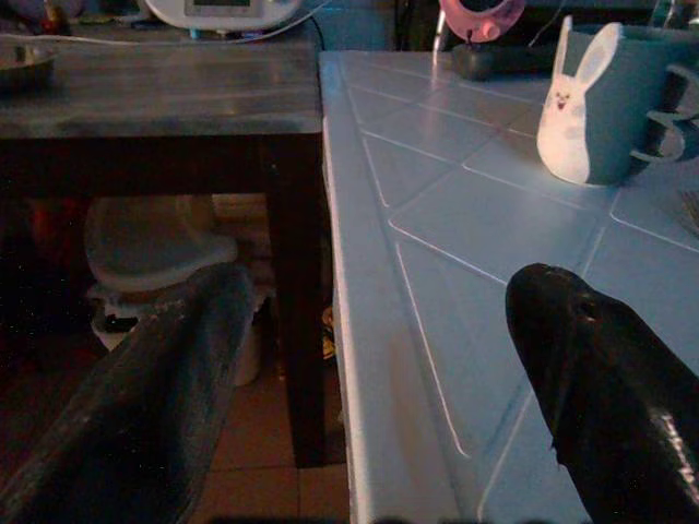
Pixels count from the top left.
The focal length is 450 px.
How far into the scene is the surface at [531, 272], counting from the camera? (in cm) Around 9.5 cm
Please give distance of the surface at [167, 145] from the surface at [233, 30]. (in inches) Around 15.1 in
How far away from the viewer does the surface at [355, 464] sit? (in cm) Around 13.5 cm
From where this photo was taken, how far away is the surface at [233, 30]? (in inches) Around 28.0 in
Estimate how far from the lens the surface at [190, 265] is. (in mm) Around 895 mm
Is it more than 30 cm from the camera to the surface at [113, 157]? Yep
